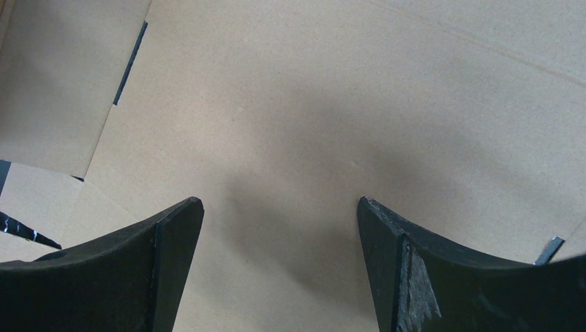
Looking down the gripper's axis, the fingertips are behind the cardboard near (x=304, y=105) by 0.048 metres.
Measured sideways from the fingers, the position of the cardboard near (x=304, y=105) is 0.014 metres to the right.
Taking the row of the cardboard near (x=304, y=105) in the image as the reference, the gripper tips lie below it.
